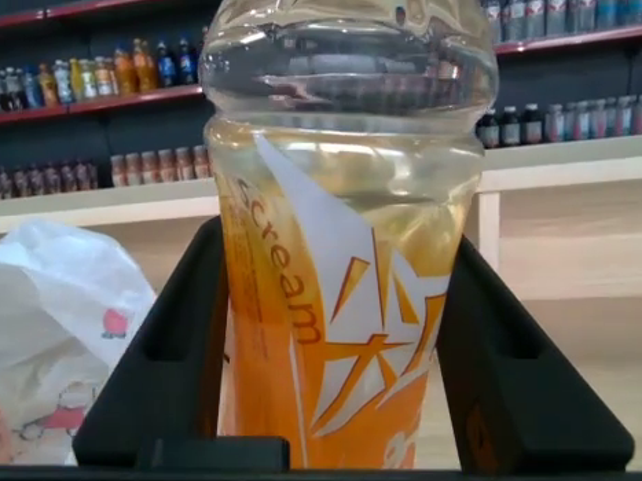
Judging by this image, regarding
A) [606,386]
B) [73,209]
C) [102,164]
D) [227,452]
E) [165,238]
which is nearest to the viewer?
[227,452]

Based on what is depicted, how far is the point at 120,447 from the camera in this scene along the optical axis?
0.200ft

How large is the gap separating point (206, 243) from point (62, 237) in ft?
1.008

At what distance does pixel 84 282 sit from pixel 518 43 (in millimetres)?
1771

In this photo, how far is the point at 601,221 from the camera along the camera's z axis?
0.492 metres

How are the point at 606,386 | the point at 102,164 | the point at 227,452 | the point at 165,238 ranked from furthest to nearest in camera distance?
the point at 102,164, the point at 165,238, the point at 606,386, the point at 227,452

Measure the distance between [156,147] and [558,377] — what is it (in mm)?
2141

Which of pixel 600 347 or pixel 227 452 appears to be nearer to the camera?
pixel 227 452

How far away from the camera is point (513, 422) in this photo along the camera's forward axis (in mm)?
70

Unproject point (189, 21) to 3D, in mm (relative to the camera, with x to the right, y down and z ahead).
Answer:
(-545, -901, 1823)

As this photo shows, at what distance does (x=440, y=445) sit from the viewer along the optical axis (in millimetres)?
344

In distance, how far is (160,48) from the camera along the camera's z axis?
178.6 centimetres

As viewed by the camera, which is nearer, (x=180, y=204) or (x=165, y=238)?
(x=180, y=204)

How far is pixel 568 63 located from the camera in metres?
1.776

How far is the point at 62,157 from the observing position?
6.609 feet

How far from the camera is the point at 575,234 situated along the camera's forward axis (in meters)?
0.499

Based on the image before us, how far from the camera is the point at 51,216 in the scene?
454mm

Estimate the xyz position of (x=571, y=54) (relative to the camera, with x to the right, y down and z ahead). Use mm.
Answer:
(941, -704, 1762)

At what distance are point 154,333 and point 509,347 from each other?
6.7cm

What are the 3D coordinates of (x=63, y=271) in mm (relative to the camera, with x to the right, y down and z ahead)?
(-200, 24, 337)

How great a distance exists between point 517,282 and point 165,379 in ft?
1.695

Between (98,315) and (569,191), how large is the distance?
0.475 meters
